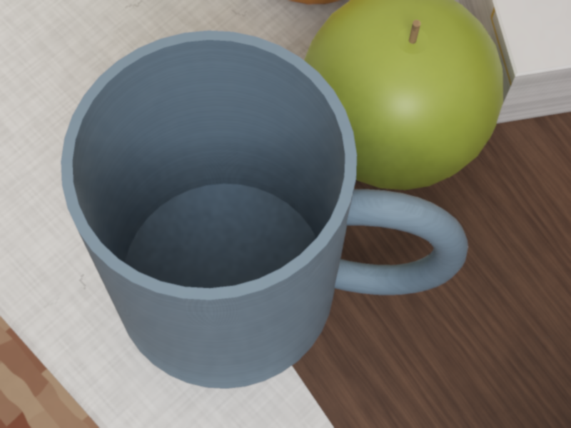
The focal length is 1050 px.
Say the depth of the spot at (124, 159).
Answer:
32.2 cm.
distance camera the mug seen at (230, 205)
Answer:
37.5 cm.
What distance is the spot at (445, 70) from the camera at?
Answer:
33.0 cm.
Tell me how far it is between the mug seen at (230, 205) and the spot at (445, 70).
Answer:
9.3 cm.
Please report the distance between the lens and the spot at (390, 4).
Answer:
34.0 cm.
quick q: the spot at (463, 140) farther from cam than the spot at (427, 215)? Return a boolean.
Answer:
True
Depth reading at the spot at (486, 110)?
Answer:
34.1 cm.
